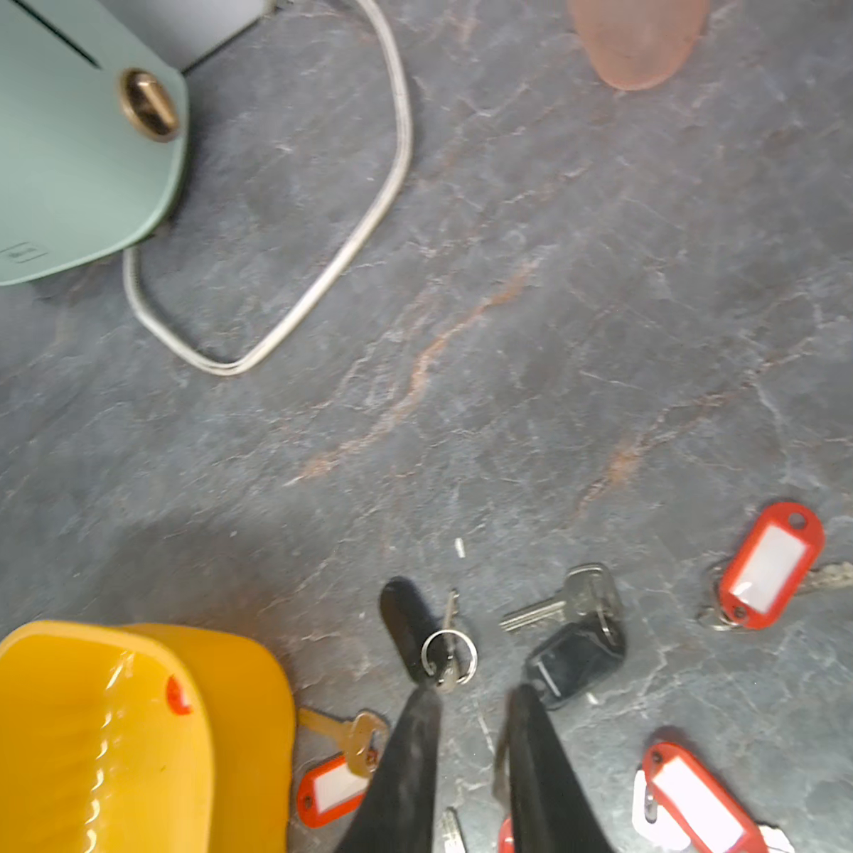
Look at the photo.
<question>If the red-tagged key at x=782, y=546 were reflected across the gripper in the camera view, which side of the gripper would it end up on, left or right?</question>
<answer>left</answer>
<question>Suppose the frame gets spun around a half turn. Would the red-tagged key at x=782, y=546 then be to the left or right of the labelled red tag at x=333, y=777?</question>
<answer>left</answer>
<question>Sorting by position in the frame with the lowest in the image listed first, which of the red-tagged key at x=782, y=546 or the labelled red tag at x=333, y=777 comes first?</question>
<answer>the labelled red tag</answer>
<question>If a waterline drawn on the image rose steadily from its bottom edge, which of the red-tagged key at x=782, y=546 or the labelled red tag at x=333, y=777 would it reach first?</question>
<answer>the labelled red tag</answer>
